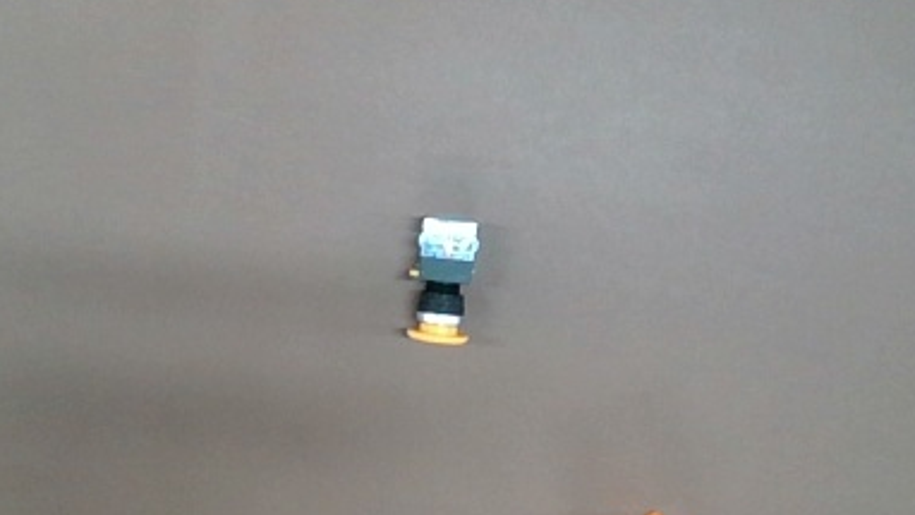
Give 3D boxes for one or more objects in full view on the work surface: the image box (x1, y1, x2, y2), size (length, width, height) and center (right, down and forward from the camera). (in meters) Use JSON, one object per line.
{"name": "small toy figure", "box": [407, 218, 479, 345], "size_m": [0.075, 0.035, 0.028], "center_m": [-0.009, 0.015, 0.581]}

